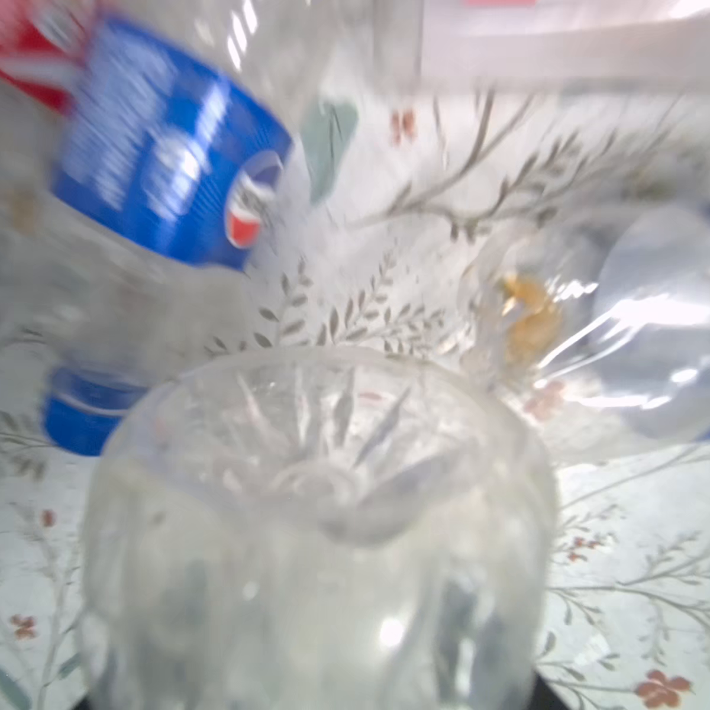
The approach depth from the fingertips to the blue-capped bottle located at (196, 90) is about 4.4 cm.
In the eye-in-hand camera, the up/down gap between the gripper's aim and the blue-capped bottle located at (196, 90) is 9.7 cm up.
To line up with the blue-capped bottle located at (196, 90), the gripper must shift left.
